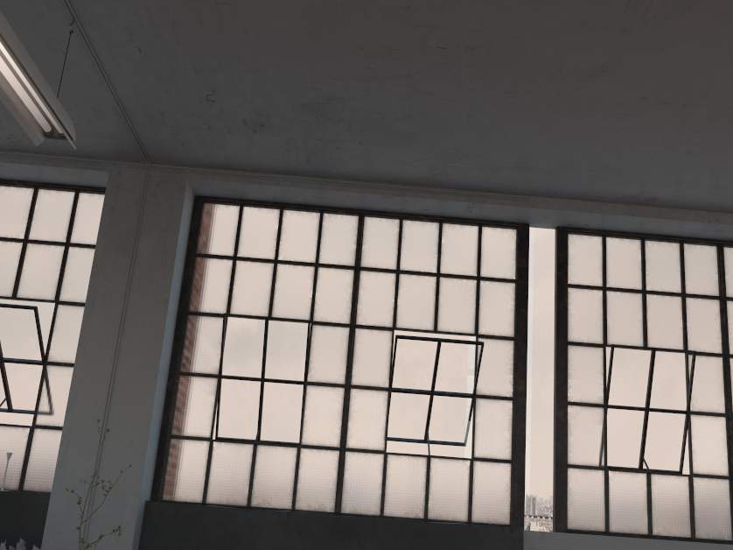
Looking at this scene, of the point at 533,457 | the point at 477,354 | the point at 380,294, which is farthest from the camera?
the point at 533,457

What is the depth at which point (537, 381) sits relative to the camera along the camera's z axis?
2589cm

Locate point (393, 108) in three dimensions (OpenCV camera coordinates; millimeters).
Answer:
(162, -1002, 4732)

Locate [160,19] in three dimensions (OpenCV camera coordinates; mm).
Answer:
(-1061, -1312, 4100)

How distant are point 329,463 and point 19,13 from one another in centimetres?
332

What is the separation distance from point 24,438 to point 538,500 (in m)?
21.7

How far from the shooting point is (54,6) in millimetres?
4071

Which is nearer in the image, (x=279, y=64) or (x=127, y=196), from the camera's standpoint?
(x=279, y=64)

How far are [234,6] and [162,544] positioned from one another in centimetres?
335

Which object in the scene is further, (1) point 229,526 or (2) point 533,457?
(2) point 533,457

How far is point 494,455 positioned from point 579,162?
211 cm

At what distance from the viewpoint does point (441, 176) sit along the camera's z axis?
18.2 feet

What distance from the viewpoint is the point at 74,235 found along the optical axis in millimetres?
5861

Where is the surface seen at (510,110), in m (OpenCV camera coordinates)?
(0.86, -0.97, 4.65)

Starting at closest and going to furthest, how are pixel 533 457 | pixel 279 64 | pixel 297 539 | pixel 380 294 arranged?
pixel 279 64 → pixel 297 539 → pixel 380 294 → pixel 533 457

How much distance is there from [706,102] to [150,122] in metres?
3.40

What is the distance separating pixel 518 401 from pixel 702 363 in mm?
1448

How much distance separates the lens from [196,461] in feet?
17.6

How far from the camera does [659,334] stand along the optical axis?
576 centimetres

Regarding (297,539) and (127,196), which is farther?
(127,196)

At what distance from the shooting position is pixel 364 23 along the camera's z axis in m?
3.99

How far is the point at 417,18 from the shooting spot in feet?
12.9

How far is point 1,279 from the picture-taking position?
18.8 feet
